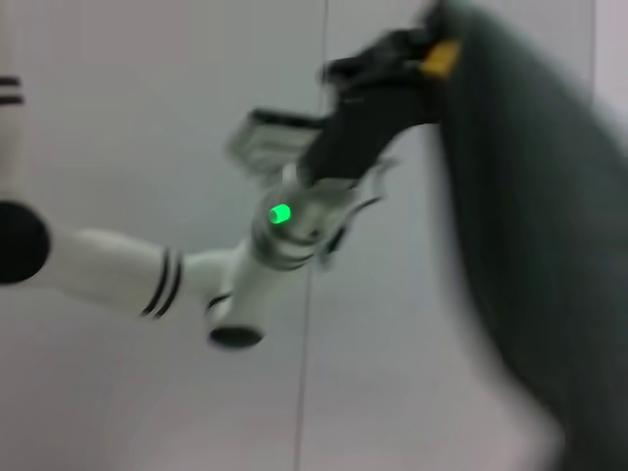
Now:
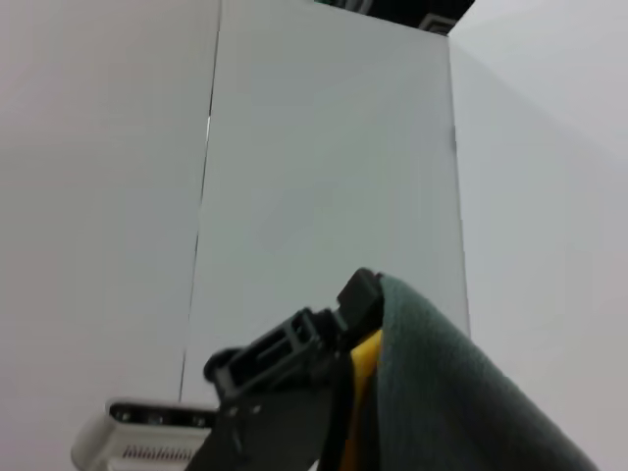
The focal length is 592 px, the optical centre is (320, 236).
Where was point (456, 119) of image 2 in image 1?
out of view
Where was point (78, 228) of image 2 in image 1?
[218, 31]
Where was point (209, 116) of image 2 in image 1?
out of view
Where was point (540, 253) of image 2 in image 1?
out of view
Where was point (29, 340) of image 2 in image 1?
[191, 134]
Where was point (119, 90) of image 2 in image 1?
out of view
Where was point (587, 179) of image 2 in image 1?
out of view
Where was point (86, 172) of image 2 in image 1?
out of view
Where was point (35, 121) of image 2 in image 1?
out of view
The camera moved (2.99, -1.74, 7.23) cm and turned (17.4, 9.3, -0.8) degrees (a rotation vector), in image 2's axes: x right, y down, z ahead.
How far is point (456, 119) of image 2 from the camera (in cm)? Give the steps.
Same point in image 1: out of view, so can't triangulate
Depth ≈ 94.2 cm
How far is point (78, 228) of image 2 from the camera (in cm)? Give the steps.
Same point in image 1: (218, 31)
Lens distortion: small
With the camera's turn undone = (218, 31) rotated by (-17.4, -9.3, 0.8) degrees = (125, 212)
Parallax in x = 125 - 78 = 47 px
Pixels from centre = 125 - 320 = -195 px
Depth = (focal length × move right - pixels from centre × move ahead) / parallax = (592 × 2.99 - (-195) × 7.23) / 47 = (1770.08 - (-1409.85)) / 47 = 3179.93 / 47 = 67.7 cm
